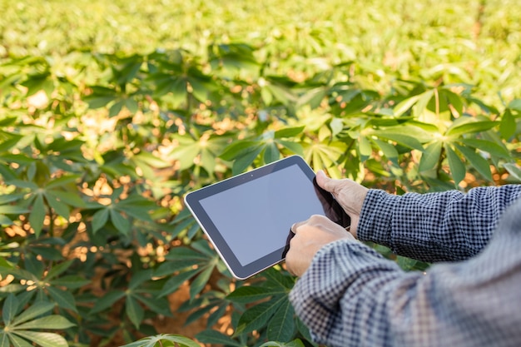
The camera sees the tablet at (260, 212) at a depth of 1.4 m.
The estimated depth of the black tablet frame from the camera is 1.5 m.
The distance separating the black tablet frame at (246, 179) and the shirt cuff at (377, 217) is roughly 0.3 m.
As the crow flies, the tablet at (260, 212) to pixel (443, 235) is 0.3 m.
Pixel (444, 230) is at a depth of 1.3 m.
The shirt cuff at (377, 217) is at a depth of 1.4 m.
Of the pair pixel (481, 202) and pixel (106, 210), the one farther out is pixel (106, 210).
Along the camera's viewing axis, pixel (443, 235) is 1.3 m out.
